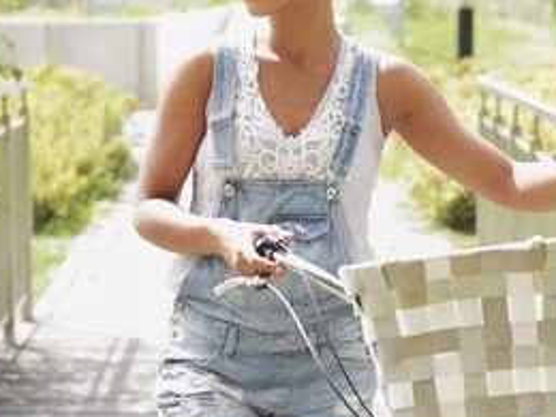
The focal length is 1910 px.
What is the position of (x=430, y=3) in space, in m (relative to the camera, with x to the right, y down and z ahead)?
(2.26, -3.04, 28.10)

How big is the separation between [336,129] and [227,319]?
0.40 m

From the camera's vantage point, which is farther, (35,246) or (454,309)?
(35,246)

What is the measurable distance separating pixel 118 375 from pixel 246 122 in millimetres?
4519

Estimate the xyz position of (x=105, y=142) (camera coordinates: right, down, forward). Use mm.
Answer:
(-1404, -542, 15611)

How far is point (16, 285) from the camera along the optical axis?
8676mm

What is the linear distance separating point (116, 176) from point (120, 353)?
7163 millimetres

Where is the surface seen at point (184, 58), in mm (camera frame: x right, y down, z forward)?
(-170, -273, 3480)

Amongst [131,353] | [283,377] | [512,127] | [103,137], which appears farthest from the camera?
[103,137]

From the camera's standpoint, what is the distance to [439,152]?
3626mm

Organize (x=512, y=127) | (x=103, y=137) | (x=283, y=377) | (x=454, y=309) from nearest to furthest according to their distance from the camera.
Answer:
1. (x=454, y=309)
2. (x=283, y=377)
3. (x=512, y=127)
4. (x=103, y=137)

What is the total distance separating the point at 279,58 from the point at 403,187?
420 inches

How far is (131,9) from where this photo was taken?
25.5 meters

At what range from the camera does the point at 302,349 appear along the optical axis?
345 cm

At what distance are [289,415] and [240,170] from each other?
45 cm

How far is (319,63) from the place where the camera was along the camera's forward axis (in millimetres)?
3533

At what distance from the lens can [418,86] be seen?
3.59 meters

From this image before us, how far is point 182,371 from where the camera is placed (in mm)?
3433

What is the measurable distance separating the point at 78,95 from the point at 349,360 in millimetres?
13560

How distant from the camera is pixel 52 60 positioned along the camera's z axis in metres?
20.0

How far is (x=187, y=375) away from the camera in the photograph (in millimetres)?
3417

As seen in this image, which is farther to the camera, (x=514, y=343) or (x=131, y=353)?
(x=131, y=353)

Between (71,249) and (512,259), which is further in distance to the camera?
(71,249)
